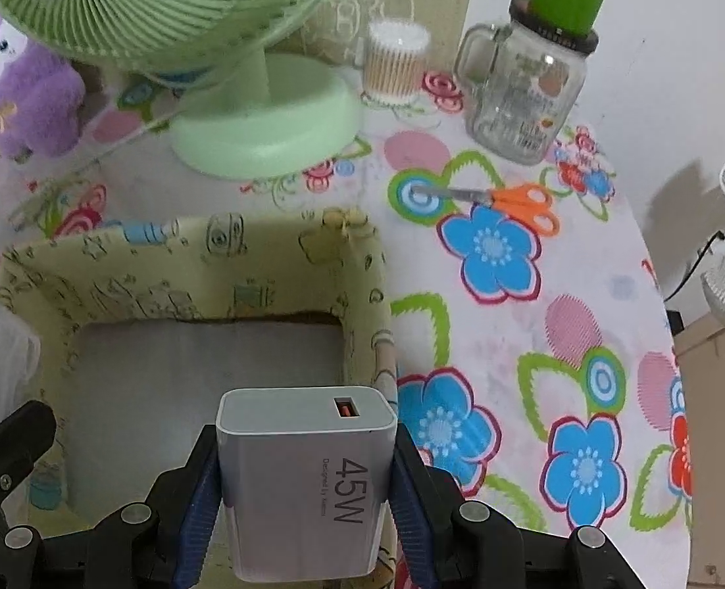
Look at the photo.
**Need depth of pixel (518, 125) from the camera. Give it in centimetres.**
around 30.0 centimetres

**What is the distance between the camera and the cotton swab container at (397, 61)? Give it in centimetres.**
around 31.3 centimetres

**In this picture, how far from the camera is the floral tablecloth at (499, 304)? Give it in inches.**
around 10.7 inches

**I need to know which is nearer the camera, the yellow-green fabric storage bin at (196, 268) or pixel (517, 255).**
the yellow-green fabric storage bin at (196, 268)

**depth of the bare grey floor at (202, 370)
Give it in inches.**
around 8.8 inches

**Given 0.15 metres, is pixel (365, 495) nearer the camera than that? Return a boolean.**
true

